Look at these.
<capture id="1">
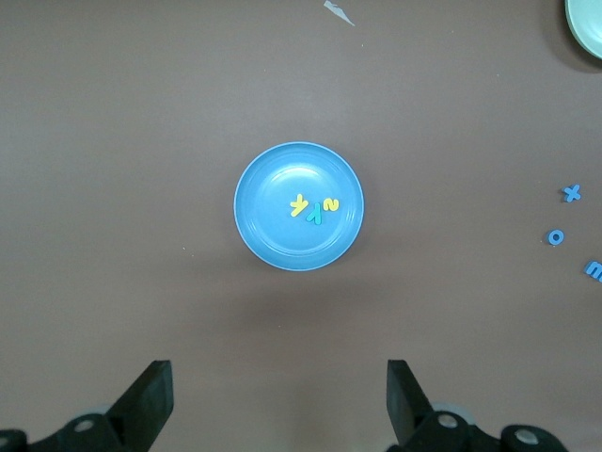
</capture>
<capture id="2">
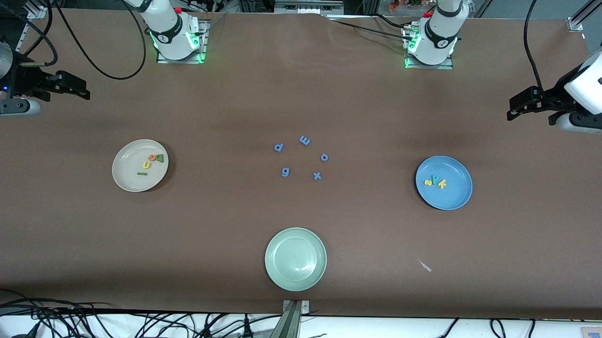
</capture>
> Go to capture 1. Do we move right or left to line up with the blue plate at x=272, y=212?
left
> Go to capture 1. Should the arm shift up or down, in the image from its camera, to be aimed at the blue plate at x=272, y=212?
up
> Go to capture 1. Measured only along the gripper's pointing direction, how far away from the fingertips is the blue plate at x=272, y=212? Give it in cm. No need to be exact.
42 cm
